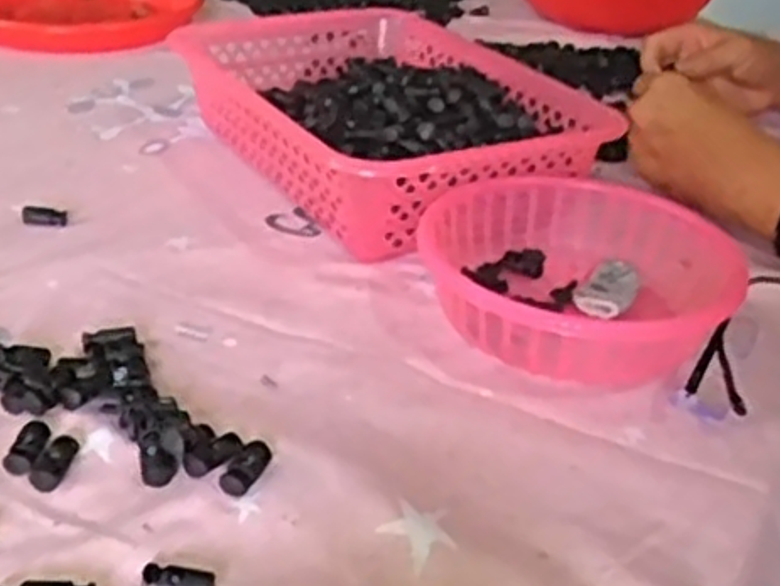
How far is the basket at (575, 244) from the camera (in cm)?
60.4
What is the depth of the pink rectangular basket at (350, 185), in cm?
76.6
